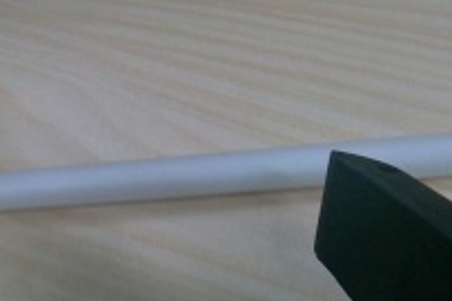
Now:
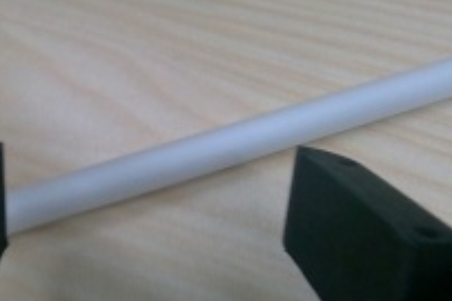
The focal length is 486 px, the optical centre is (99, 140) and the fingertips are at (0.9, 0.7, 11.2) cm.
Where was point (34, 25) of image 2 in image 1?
[0, 60]
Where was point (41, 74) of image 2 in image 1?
[3, 107]
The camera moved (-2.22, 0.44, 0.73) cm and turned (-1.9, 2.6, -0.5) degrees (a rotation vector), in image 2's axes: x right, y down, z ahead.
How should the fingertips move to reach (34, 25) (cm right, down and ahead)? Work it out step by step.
In image 1: (0, 60)
Lens distortion: small
With the camera's turn undone = (0, 60) rotated by (1.9, -2.6, 0.5) degrees = (-23, 41)
Shift in x = -23 − 34 = -57 px
Pixels from centre = -23 − 99 = -122 px
Depth = (focal length × move right − pixels from centre × move ahead) ÷ shift = (486 × (-2.22) − (-122) × 0.73) ÷ (-57) = (-1078.92 − (-89.06)) ÷ (-57) = -989.86 ÷ (-57) = 17.4 cm
Right of the camera = (x − centre x) × depth ÷ focal length = (34 − 99) × 17.4 ÷ 486 = -2.3 cm
Down from the camera = (y − centre y) × depth ÷ focal length = (25 − 140) × 17.4 ÷ 486 = -4.1 cm
From the fingertips = (right, down, depth) − fingertips = (-2.3, -4.1, 17.4) − (0.9, 0.7, 11.2) = (-3.2, -4.8, 6.2) cm
Is that point where the fingertips would close? no
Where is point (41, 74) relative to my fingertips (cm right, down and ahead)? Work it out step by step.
In image 1: (3, 107)
Lens distortion: small
With the camera's turn undone = (3, 107) rotated by (1.9, -2.6, 0.5) degrees = (-20, 89)
Shift in x = -20 − 41 = -61 px
Pixels from centre = -20 − 99 = -119 px
Depth = (focal length × move right − pixels from centre × move ahead) ÷ shift = (486 × (-2.22) − (-119) × 0.73) ÷ (-61) = (-1078.92 − (-86.87)) ÷ (-61) = -992.05 ÷ (-61) = 16.3 cm
Right of the camera = (x − centre x) × depth ÷ focal length = (41 − 99) × 16.3 ÷ 486 = -1.9 cm
Down from the camera = (y − centre y) × depth ÷ focal length = (74 − 140) × 16.3 ÷ 486 = -2.2 cm
From the fingertips = (right, down, depth) − fingertips = (-1.9, -2.2, 16.3) − (0.9, 0.7, 11.2) = (-2.8, -2.9, 5.1) cm
Is that point where the fingertips would close? no
